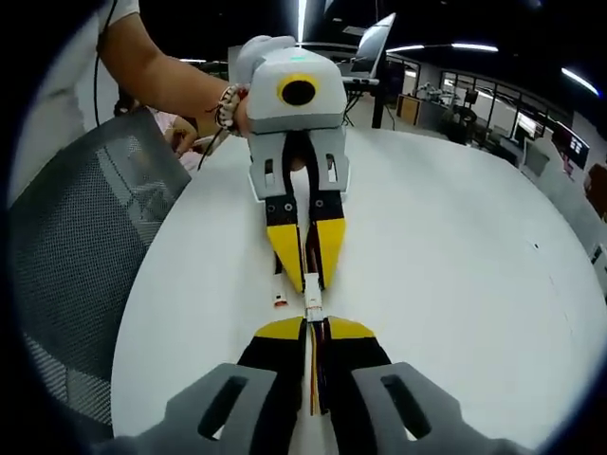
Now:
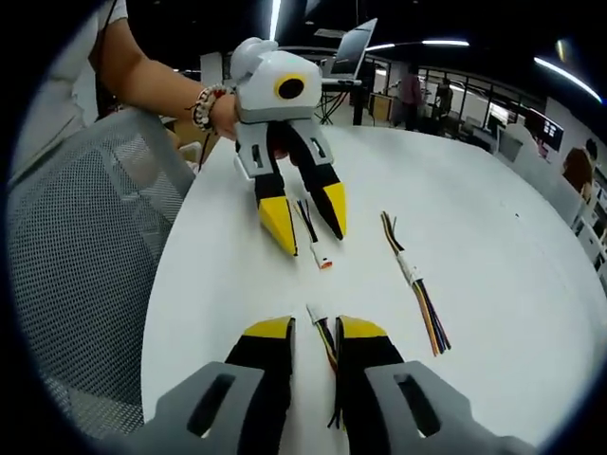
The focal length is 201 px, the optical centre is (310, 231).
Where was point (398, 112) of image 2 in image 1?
[426, 115]
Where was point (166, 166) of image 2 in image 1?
[162, 170]
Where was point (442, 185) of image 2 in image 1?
[458, 206]
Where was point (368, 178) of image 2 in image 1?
[371, 195]
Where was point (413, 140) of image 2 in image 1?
[434, 149]
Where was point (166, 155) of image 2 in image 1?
[162, 159]
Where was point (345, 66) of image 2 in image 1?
[362, 64]
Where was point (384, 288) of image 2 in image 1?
hidden
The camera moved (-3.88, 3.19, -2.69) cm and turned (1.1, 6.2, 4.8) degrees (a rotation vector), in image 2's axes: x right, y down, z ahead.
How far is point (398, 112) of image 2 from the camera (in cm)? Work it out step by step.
Same point in image 1: (426, 115)
Lens distortion: too large to triangulate
Depth ≈ 388.9 cm
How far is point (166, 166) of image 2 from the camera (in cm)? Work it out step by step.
Same point in image 1: (162, 170)
Lens distortion: too large to triangulate
Depth ≈ 24.5 cm
